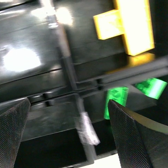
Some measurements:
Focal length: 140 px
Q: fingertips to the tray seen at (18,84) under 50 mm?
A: No
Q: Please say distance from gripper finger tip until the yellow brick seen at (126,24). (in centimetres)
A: 13.0 cm
